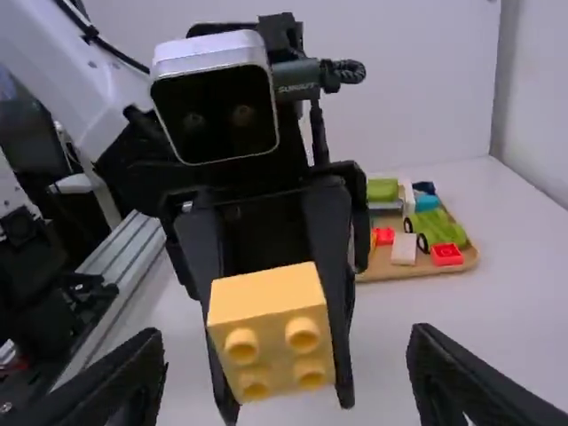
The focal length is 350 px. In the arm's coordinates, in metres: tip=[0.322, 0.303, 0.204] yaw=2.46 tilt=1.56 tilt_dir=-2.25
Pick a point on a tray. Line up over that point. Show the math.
Tray: at (425, 268)
Spot straight below the gripper: (287, 344)
Error right in the image ≈ 0.149 m
Error up in the image ≈ 0.314 m
Image right, in the arm's axes = (cos(yaw), sin(yaw)) = (cos(2.46), sin(2.46)) = (-0.777, 0.630)
Image up, in the arm's axes = (-sin(yaw), cos(yaw)) = (-0.630, -0.777)
Move = error right × image right + error up × image up = 0.149 × (-0.777, 0.630) + 0.314 × (-0.630, -0.777) = (-0.314, -0.150) m
New position = tip + move = (0.322, 0.303) + (-0.314, -0.150) = (0.008, 0.153) m
Distance to move = √((-0.314)² + (-0.150)²) = 0.348 m
Lined up already (within 0.02 m)? 0.348 ≥ 0.02, so no
